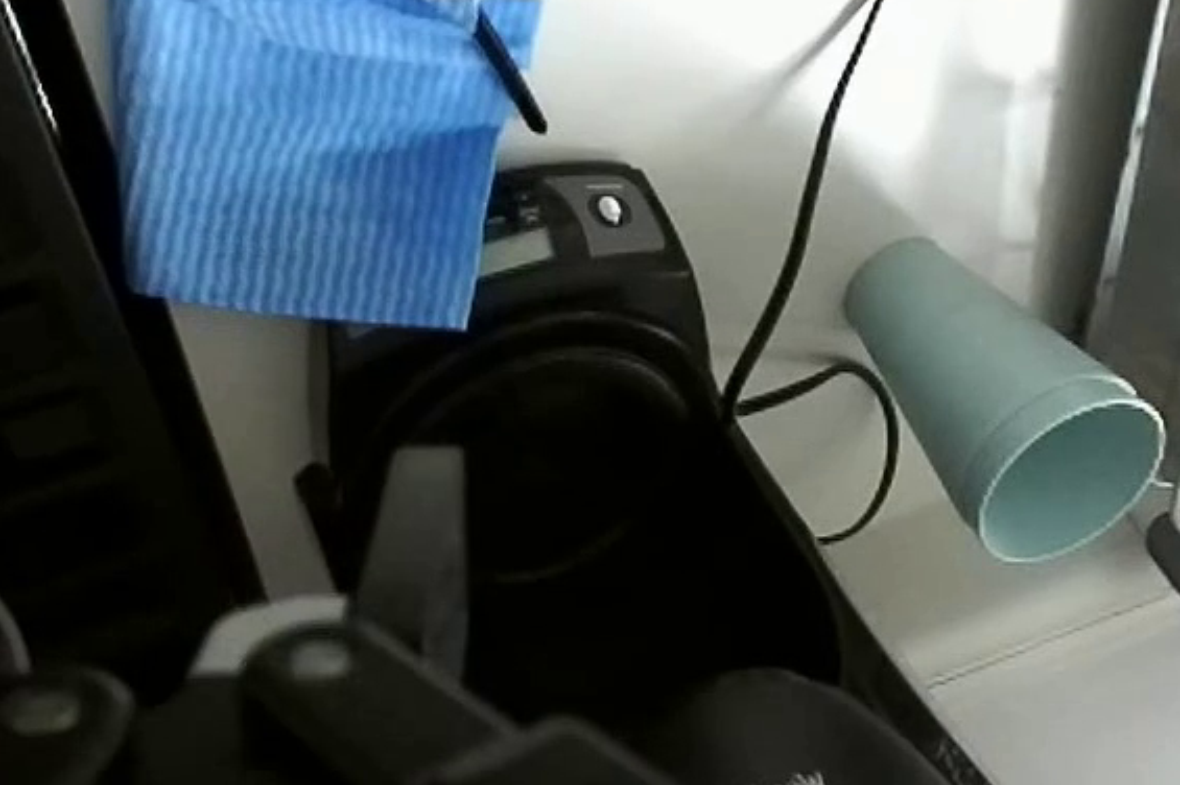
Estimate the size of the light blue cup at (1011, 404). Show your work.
Real span ≈ 16.0 cm
Endpoints: (888, 247), (1108, 527)
Span in pixels = √((1108 − 888)² + (527 − 247)²) = 356 px
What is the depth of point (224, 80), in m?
0.527
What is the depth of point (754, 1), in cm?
61.0
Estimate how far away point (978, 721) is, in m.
0.801
